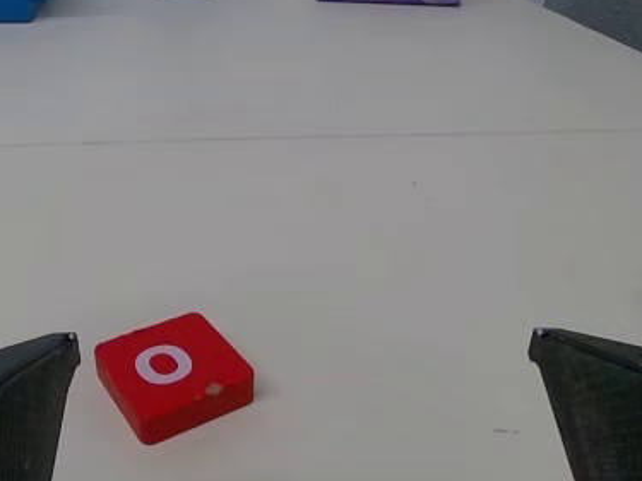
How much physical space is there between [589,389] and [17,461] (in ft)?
0.238

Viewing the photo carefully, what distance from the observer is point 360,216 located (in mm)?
283

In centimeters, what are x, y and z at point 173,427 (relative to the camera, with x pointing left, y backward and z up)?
(3.8, -16.7, -4.8)

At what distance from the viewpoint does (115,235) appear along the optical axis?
254 mm

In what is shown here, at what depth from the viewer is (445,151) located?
353 mm

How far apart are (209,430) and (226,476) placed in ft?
0.053

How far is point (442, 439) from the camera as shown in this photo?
179 mm

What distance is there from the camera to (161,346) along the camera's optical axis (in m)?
0.186

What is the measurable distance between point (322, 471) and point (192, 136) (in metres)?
0.223

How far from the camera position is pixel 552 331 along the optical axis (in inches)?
4.23

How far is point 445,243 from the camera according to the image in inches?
10.65

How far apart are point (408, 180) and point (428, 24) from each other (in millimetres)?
293

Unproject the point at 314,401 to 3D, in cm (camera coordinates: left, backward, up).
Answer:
(0.2, -18.6, -4.5)

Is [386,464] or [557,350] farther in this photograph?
[386,464]

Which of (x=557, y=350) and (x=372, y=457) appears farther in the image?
(x=372, y=457)

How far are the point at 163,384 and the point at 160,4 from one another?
0.476 metres

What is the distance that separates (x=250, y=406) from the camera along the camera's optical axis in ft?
0.597

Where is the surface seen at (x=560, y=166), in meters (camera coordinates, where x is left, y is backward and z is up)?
(-0.116, -0.351, 0.035)

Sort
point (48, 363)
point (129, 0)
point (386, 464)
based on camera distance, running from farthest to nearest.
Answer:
point (129, 0) → point (386, 464) → point (48, 363)

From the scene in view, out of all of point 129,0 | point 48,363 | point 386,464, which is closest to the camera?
point 48,363

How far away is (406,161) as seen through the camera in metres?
0.338

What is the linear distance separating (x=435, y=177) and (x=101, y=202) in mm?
152

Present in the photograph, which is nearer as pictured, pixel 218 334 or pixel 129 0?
pixel 218 334
